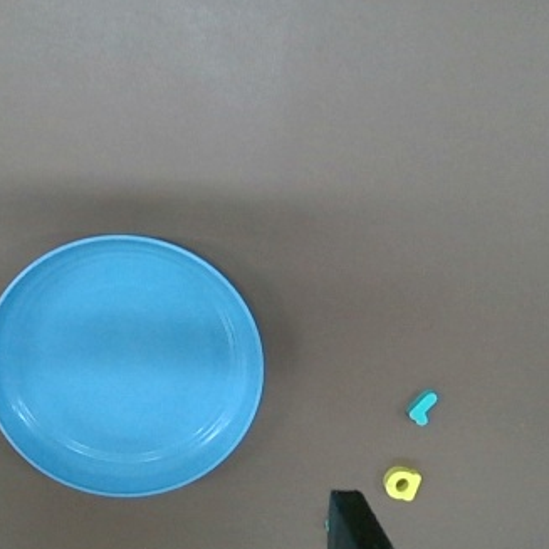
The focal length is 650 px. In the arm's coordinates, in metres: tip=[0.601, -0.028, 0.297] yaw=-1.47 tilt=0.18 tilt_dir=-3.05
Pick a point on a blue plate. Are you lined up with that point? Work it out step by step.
Blue plate: pixel (125, 353)
Where the gripper would land: (163, 242)
Error right in the image: about -0.031 m
Error up in the image: about -0.088 m
Image right, in the arm's axes = (cos(yaw), sin(yaw)) = (cos(-1.47), sin(-1.47)) = (0.101, -0.995)
Image up, in the arm's axes = (-sin(yaw), cos(yaw)) = (0.995, 0.101)
Move = error right * image right + error up * image up = -0.031 * (0.101, -0.995) + (-0.088) * (0.995, 0.101) = (-0.091, 0.022) m
New position = tip + move = (0.601, -0.028) + (-0.091, 0.022) = (0.510, -0.006) m
Length of the move = sqrt((-0.091)^2 + 0.022^2) = 0.094 m
Lined up (within 0.02 m)? 0.094 >= 0.02, so no
